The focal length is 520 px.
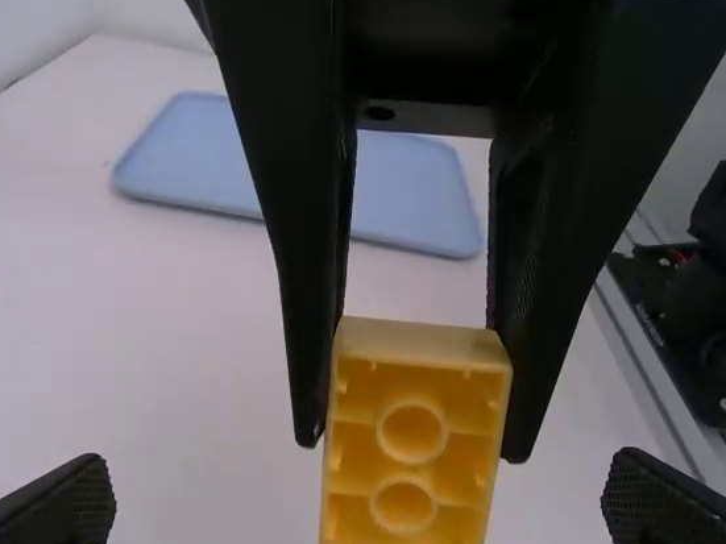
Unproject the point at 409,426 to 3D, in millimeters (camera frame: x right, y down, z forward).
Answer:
(8, 28, 92)

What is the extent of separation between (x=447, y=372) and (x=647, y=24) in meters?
0.059

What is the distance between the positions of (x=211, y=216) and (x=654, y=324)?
1.375 ft

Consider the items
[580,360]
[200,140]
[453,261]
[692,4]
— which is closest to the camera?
[692,4]

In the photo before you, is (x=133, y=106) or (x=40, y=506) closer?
(x=40, y=506)

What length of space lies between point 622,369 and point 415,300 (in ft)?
0.635

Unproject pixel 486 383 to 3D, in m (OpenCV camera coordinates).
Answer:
(0.021, 0.019, 0.088)

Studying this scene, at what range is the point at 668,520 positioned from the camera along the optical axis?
75 mm

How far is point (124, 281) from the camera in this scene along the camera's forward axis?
15.85 inches

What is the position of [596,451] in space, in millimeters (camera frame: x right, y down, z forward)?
(173, 133, 375)

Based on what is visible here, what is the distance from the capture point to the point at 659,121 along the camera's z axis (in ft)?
0.244

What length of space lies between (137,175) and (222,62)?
0.493 m

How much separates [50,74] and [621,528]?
787mm

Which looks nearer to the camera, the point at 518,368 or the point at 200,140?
the point at 518,368

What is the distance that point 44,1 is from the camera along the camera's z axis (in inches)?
26.69

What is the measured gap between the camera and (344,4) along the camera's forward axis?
8.1cm

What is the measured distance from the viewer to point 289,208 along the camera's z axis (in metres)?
0.080

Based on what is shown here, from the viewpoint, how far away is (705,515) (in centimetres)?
6.7

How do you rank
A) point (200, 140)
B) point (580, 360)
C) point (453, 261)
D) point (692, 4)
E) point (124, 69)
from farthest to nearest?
point (124, 69), point (200, 140), point (453, 261), point (580, 360), point (692, 4)

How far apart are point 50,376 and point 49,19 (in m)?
0.598

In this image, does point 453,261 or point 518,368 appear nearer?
point 518,368

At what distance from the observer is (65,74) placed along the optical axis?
0.672m

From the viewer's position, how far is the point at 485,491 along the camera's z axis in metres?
0.092
